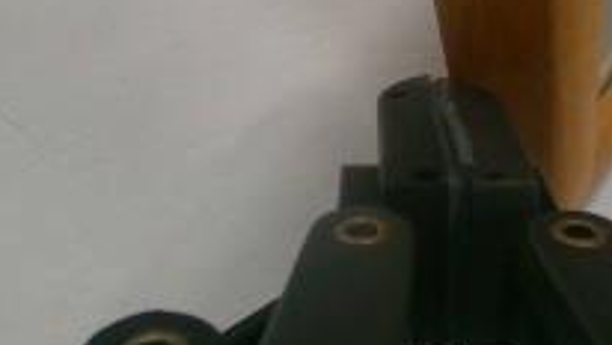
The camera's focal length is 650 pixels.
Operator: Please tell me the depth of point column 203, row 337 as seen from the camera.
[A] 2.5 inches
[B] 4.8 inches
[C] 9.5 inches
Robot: A
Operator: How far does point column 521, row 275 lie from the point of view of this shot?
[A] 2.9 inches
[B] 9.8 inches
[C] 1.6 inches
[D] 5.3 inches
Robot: A
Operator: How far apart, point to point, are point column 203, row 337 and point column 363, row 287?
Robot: 0.6 inches
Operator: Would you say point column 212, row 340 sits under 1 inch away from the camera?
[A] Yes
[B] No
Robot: B
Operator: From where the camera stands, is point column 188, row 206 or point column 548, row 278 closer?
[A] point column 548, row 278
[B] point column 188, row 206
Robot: A
